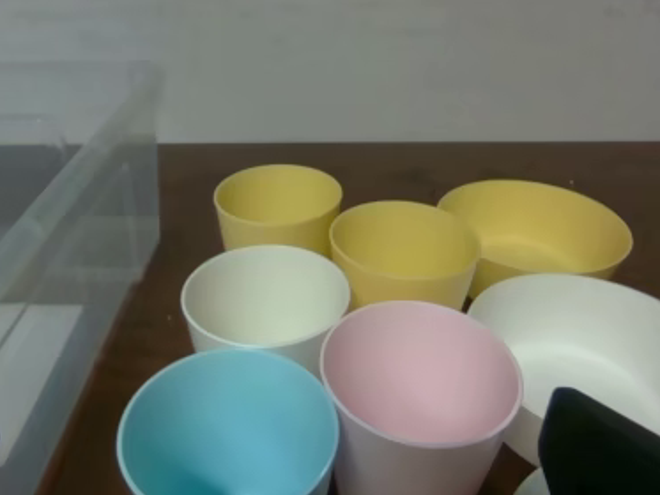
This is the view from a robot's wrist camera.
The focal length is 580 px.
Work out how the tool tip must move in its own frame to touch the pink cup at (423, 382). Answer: 7.4 cm to the right; 10.4 cm down; 13.5 cm forward
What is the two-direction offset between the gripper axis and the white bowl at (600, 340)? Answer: 19.2 cm to the right; 12.5 cm down
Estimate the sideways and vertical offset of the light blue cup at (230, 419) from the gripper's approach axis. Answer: 1.2 cm to the left; 10.8 cm down
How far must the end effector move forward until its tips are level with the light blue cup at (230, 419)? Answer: 11.5 cm
